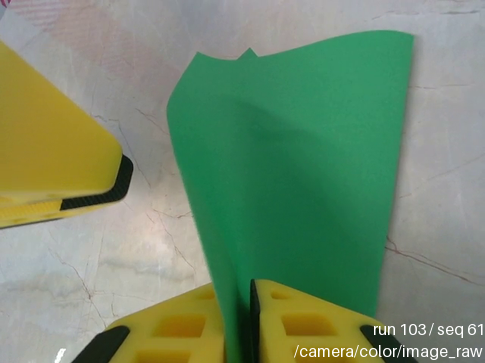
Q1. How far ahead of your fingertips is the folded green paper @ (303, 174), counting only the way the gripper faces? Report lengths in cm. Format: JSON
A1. {"answer_cm": 2.8}

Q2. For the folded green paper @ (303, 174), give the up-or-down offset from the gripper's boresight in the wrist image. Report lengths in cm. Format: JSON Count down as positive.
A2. {"down_cm": -2.8}

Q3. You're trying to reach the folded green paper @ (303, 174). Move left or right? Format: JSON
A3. {"answer": "right"}

